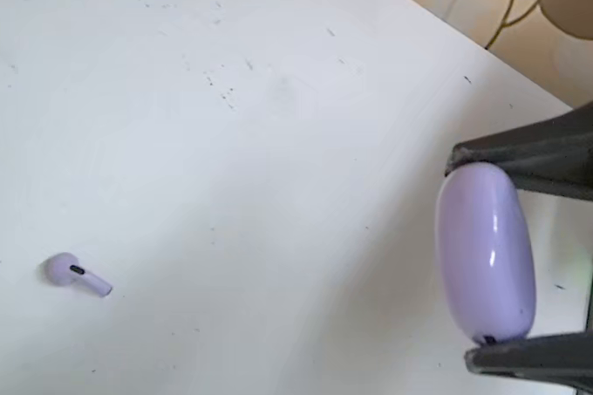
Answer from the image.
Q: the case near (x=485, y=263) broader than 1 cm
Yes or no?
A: yes
